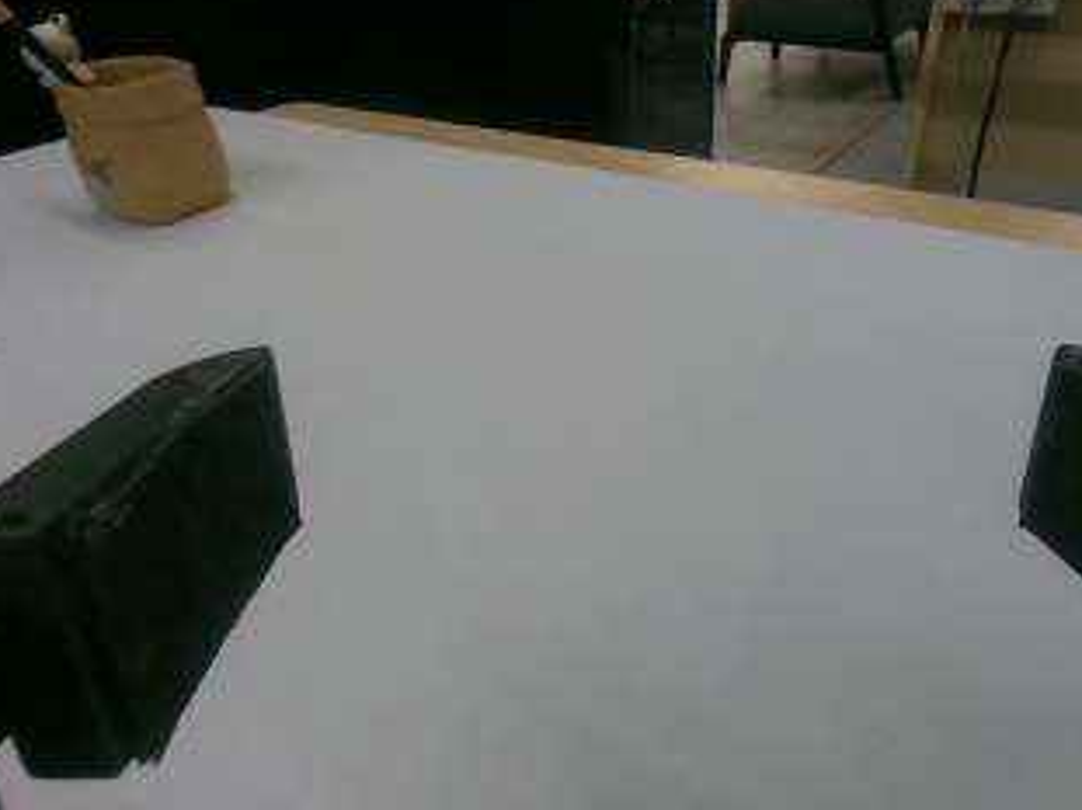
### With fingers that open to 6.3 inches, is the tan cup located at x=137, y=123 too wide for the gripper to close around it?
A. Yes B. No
B. No

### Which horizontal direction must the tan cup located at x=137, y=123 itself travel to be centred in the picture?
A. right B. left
A. right

